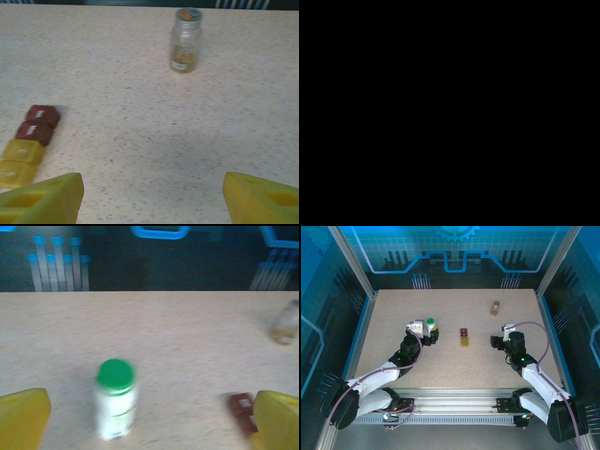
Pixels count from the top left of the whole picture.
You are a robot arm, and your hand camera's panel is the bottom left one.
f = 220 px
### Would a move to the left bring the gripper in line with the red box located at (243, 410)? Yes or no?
no

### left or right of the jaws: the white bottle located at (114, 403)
left

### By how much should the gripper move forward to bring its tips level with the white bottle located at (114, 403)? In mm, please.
92 millimetres

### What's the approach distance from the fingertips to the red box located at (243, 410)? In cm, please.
14.9 centimetres

